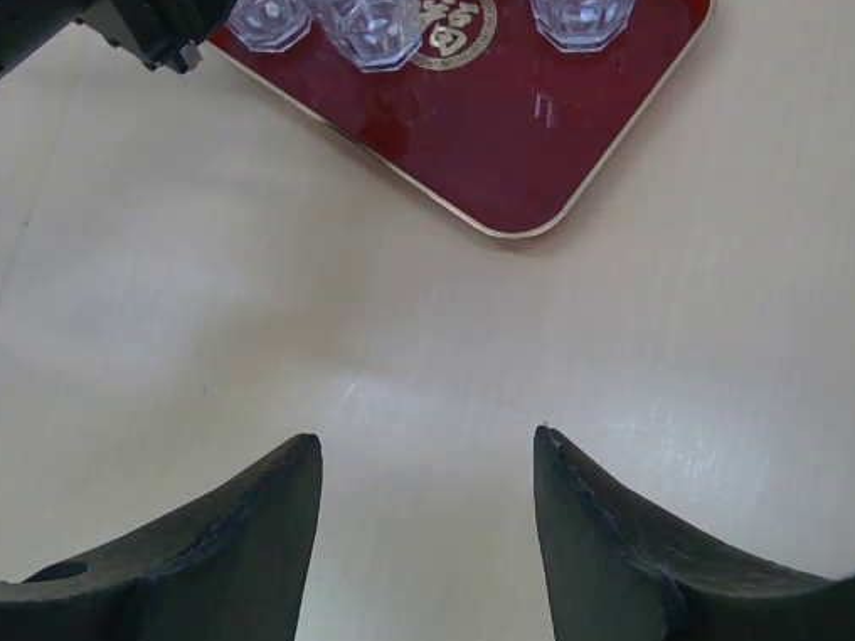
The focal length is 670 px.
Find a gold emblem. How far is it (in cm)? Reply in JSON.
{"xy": [458, 21], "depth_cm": 34.5}
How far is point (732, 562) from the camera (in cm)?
7.6
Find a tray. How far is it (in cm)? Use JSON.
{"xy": [497, 121], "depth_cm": 33.1}
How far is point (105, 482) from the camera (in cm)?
34.0
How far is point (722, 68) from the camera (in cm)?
31.9
